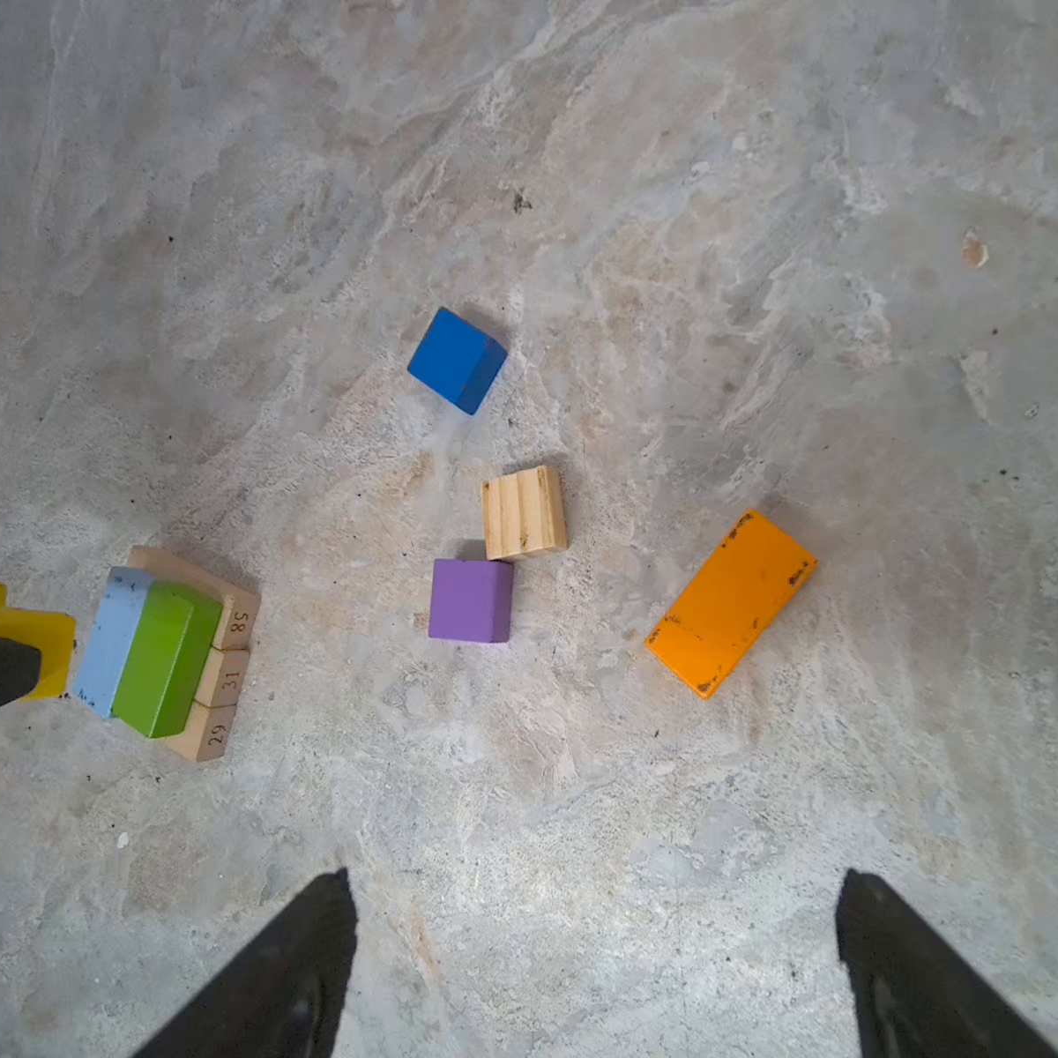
Query: If the orange bar slid steadily rightward across the picture while the tan block at (525, 531) stayed put, would their side-to-side gap shrink at first?
Result: no
Query: In a left-right mirrored copy of the photo, which side of the orange bar is the purple cube at (473, 585) on, right or left?
Result: right
